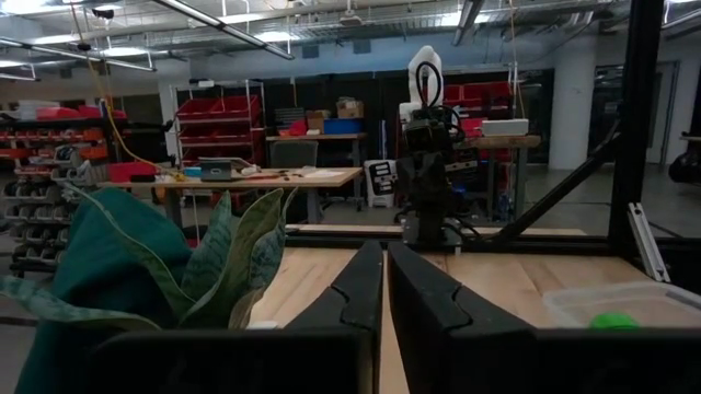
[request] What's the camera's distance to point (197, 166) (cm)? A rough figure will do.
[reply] 261 centimetres
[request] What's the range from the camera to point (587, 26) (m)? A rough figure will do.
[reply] 4.62 metres
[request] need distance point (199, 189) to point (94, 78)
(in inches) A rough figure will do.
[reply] 157 inches
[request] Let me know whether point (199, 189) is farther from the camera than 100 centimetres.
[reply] Yes
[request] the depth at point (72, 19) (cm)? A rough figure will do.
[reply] 457 centimetres
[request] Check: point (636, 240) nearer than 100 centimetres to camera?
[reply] Yes
